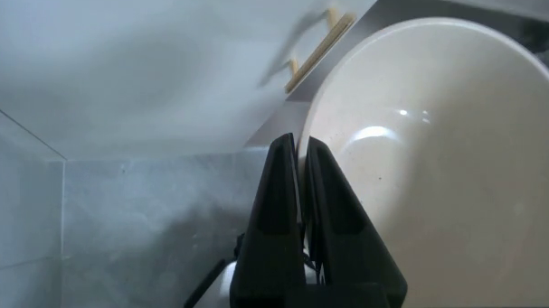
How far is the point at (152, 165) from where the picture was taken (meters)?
0.828 metres
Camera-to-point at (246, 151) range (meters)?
0.950 metres
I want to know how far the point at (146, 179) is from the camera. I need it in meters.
0.815 metres
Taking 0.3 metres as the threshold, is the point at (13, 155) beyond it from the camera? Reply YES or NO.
YES
